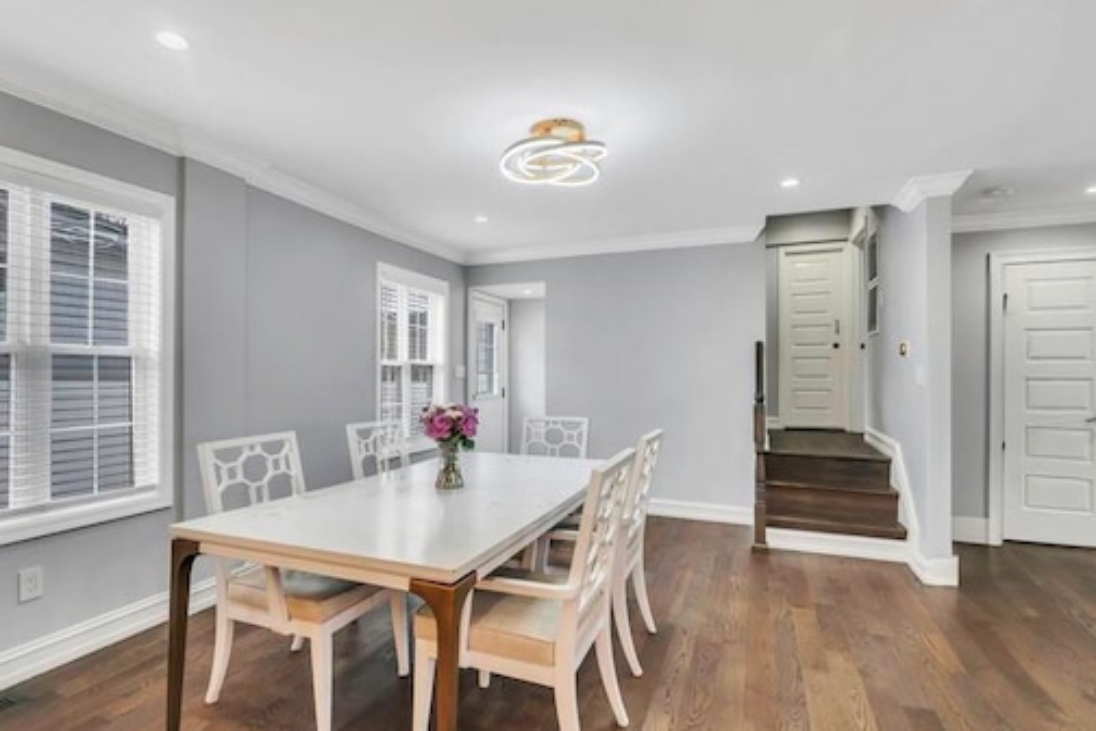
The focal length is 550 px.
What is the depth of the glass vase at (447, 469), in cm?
245.5
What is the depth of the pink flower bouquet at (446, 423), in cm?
243.0
